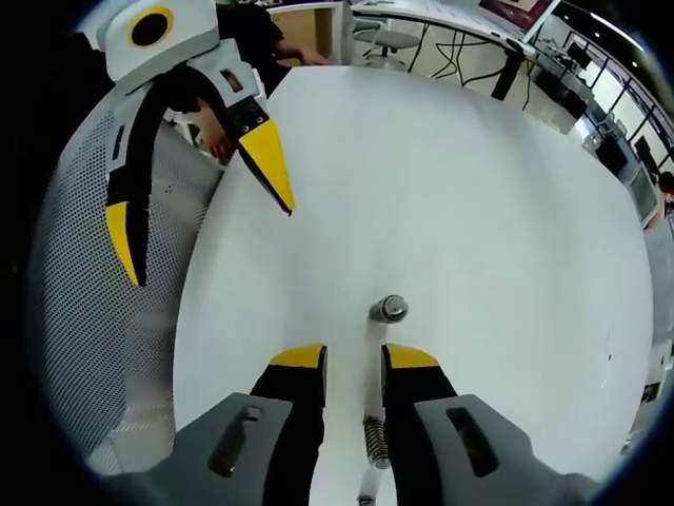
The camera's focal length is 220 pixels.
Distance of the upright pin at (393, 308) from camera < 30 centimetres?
Yes

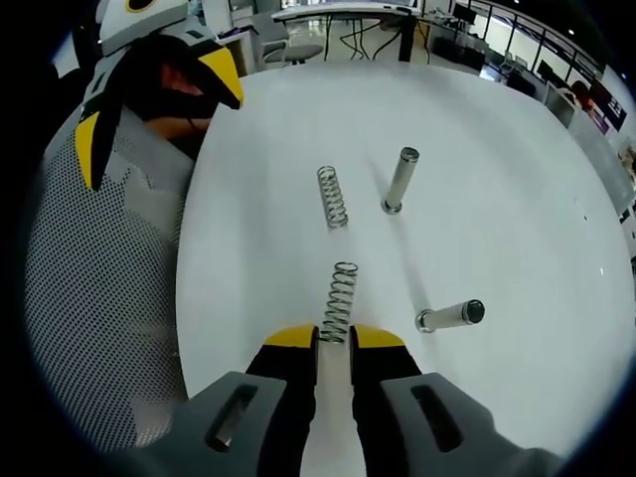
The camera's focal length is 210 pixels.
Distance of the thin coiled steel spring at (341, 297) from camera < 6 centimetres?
No

